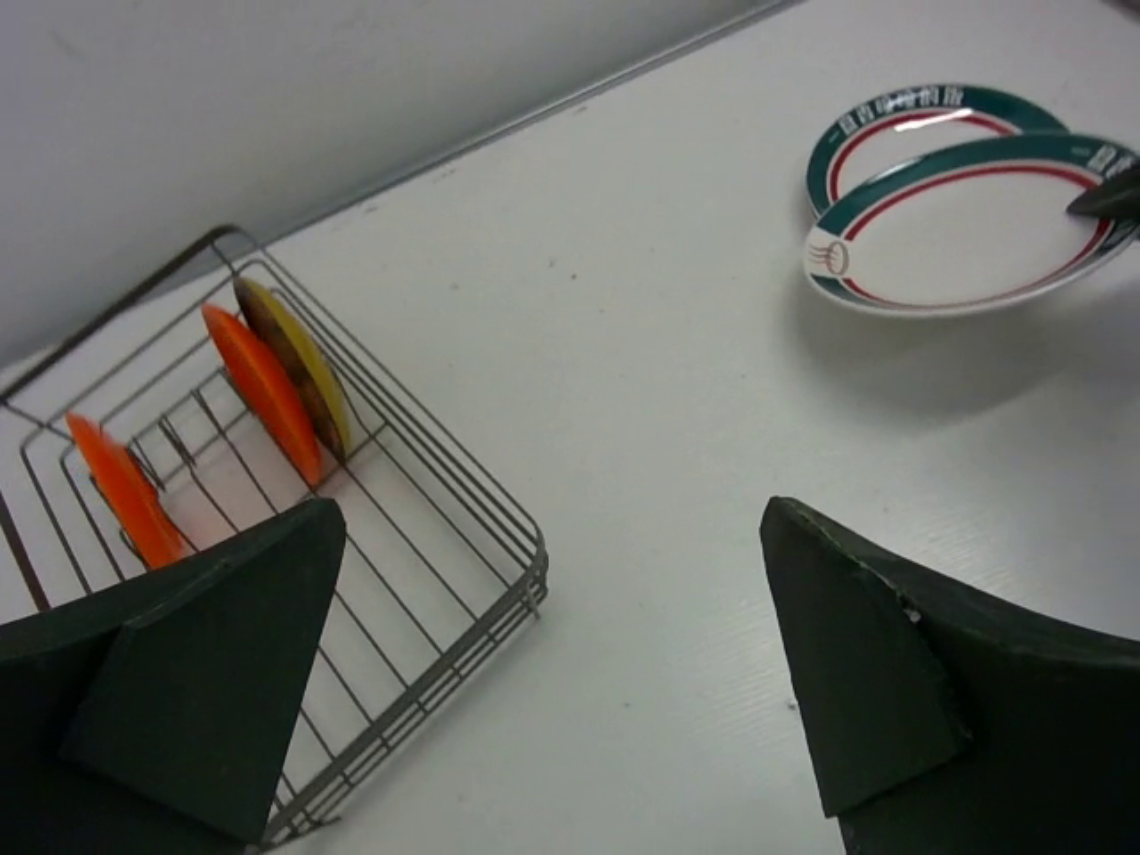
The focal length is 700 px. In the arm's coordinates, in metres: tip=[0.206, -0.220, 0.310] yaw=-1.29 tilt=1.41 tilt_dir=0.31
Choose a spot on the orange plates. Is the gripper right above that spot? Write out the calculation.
Orange plates: pixel (116, 490)
Going straight down, the gripper lands at: (660, 708)
Gap right in the image ≈ -0.323 m
Gap up in the image ≈ 0.120 m
Image right, in the arm's axes = (cos(yaw), sin(yaw)) = (cos(-1.29), sin(-1.29)) = (0.277, -0.961)
Image up, in the arm's axes = (-sin(yaw), cos(yaw)) = (0.961, 0.277)
Move = gap right · image right + gap up · image up = -0.323 · (0.277, -0.961) + 0.120 · (0.961, 0.277) = (0.026, 0.344) m
Goal = tip + move = (0.206, -0.220) + (0.026, 0.344) = (0.232, 0.124) m
Distance to move = √(0.026² + 0.344²) = 0.345 m
Lined up (within 0.02 m)? 0.345 ≥ 0.02, so no
